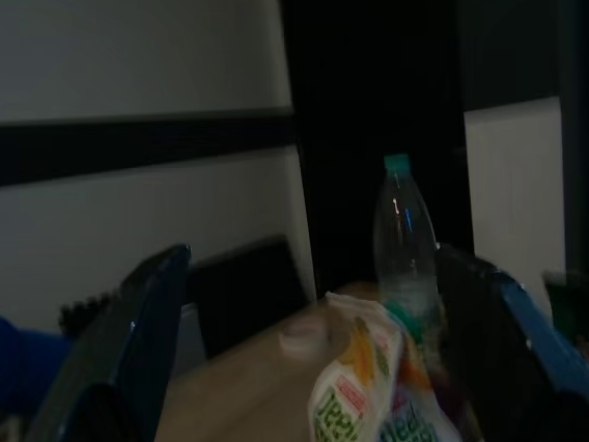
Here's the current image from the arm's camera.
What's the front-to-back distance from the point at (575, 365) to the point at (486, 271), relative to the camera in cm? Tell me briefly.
2 cm behind.
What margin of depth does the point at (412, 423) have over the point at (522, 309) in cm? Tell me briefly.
It's 13 cm farther away.
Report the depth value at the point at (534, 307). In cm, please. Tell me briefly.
Around 7 cm.
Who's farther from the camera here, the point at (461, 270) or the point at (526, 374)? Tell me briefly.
The point at (461, 270), I'd say.
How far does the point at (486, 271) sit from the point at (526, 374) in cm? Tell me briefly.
My estimate is 2 cm.
